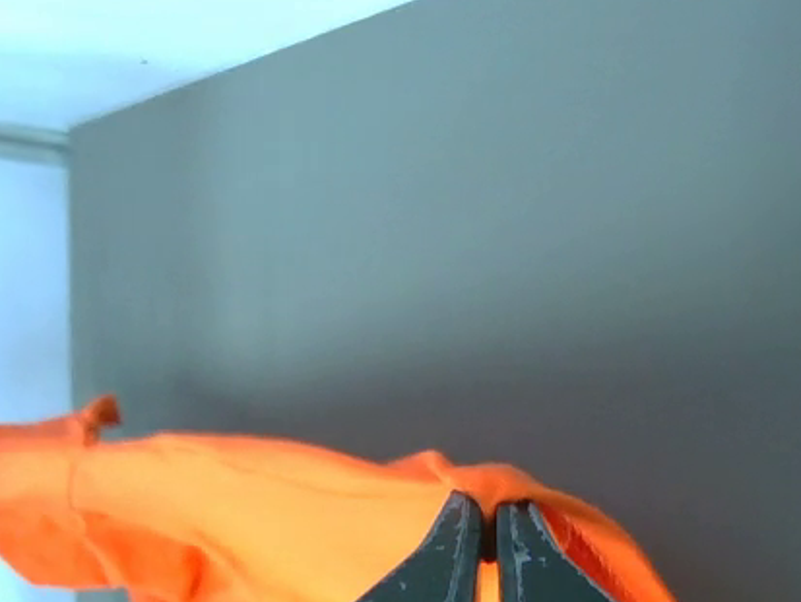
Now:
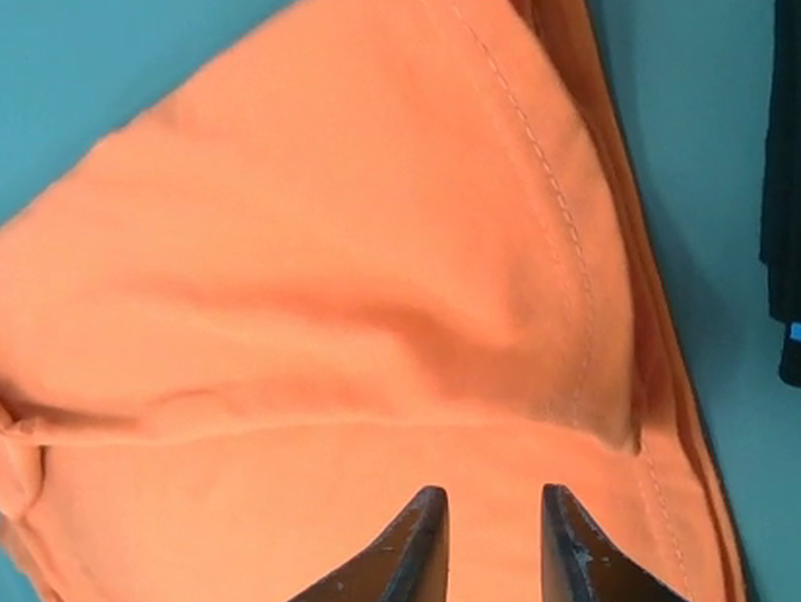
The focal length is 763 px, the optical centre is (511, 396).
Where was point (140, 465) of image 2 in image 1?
out of view
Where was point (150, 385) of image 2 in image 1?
out of view
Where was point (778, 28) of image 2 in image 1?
out of view
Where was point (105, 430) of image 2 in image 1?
out of view
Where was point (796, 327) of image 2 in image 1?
out of view
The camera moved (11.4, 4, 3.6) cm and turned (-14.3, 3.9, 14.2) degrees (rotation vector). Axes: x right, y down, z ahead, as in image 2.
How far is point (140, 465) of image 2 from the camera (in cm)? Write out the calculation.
Same point in image 1: out of view, so can't triangulate
Estimated depth ≈ 37.0 cm
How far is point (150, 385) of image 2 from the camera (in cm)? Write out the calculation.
Same point in image 1: out of view, so can't triangulate
Estimated depth ≈ 33.4 cm
